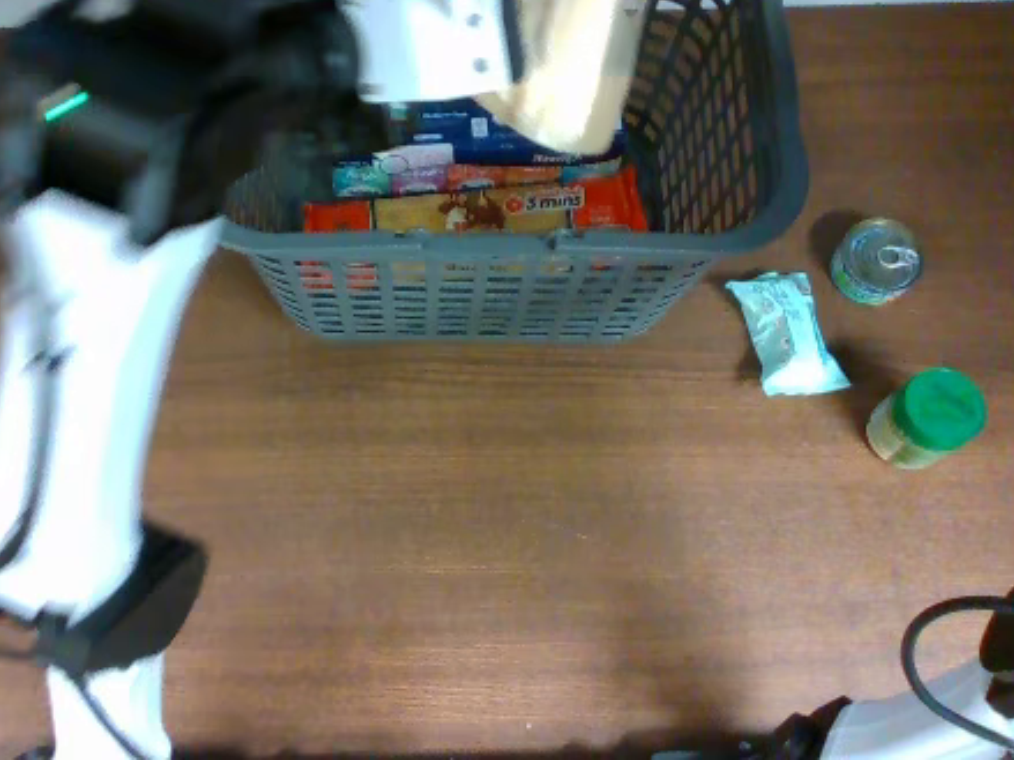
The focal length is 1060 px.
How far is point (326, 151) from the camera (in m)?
0.539
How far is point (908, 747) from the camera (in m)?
0.592
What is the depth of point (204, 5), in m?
0.400
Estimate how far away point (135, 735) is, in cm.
61.9
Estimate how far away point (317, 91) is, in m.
0.473
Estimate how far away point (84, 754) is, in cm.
61.4
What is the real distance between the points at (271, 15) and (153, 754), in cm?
46.1
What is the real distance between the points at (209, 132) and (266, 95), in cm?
4.4
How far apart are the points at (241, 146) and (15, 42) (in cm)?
8.8
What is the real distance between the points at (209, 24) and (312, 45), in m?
0.078
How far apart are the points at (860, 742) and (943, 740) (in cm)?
8.8
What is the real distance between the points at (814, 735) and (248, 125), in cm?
56.8
